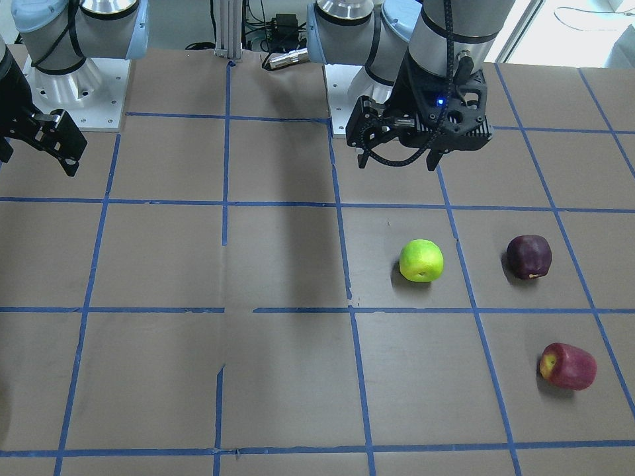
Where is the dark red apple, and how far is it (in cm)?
(528, 256), 87.1 cm
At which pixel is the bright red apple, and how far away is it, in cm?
(567, 365), 76.2 cm
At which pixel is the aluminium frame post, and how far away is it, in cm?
(228, 12), 109.1 cm
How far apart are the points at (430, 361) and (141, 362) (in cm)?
51.0
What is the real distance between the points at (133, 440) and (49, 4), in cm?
81.1
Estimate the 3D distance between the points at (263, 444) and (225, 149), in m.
0.615
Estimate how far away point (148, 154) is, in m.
1.031
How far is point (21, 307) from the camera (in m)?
0.834
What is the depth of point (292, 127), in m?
1.085
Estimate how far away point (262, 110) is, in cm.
110.2
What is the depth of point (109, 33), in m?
0.909
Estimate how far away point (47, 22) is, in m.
0.895
